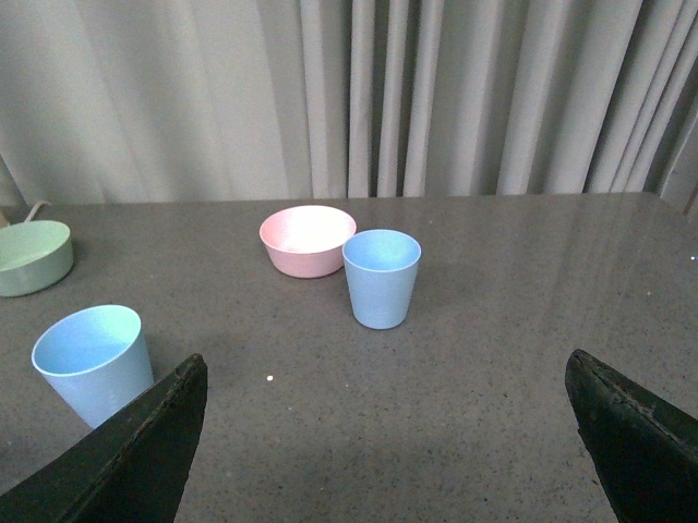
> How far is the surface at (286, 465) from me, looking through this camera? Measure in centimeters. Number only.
32.4
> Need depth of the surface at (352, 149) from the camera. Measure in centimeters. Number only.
67.5
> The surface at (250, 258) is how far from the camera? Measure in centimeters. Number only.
57.1
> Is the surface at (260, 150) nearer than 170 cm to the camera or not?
yes
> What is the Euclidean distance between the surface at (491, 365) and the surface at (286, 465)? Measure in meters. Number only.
0.206
